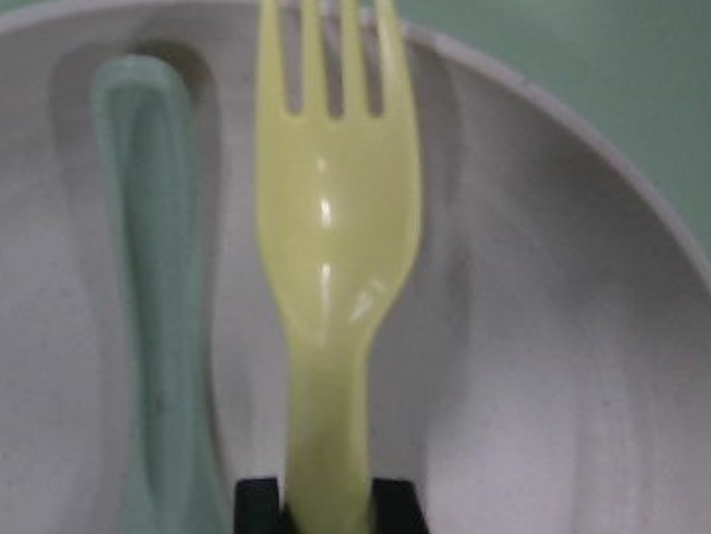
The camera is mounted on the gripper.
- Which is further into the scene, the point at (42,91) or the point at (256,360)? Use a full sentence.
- Looking at the point at (42,91) and the point at (256,360), the one further back is the point at (256,360).
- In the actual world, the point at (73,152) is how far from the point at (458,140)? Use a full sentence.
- Measured point to point, the point at (73,152) and the point at (458,140) are 69 mm apart.
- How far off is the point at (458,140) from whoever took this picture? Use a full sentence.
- The point at (458,140) has a depth from the camera of 166 mm.
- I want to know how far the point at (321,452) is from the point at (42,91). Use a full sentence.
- A string stretched from the point at (321,452) to the point at (42,91) would measure 76 mm.
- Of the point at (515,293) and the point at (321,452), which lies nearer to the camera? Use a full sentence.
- Depth-wise, of the point at (515,293) and the point at (321,452), the nearer is the point at (321,452).
